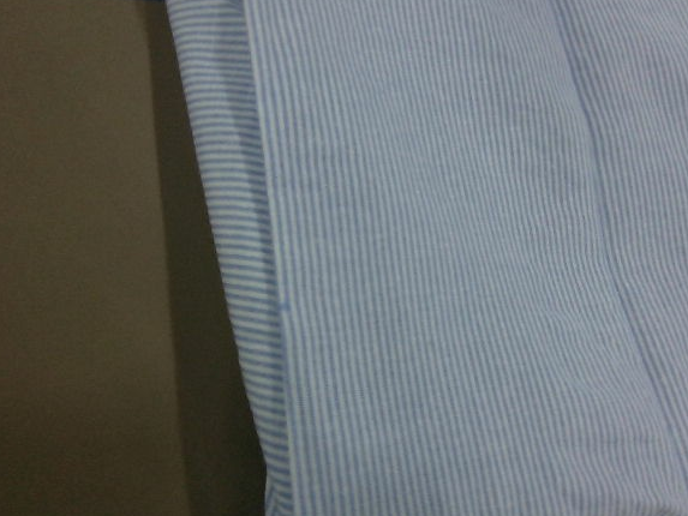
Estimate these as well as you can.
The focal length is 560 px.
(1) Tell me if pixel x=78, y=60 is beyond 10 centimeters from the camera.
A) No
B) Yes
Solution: B) Yes
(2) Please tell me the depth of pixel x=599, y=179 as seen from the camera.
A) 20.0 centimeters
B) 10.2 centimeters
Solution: A) 20.0 centimeters
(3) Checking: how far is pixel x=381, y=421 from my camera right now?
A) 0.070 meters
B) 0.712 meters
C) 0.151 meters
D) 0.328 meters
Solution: C) 0.151 meters
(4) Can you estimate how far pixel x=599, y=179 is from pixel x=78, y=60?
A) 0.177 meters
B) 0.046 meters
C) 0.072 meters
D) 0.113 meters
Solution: A) 0.177 meters
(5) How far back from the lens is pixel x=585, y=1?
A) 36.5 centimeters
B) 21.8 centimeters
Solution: B) 21.8 centimeters
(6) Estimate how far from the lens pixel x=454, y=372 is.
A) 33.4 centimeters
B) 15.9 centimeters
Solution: B) 15.9 centimeters
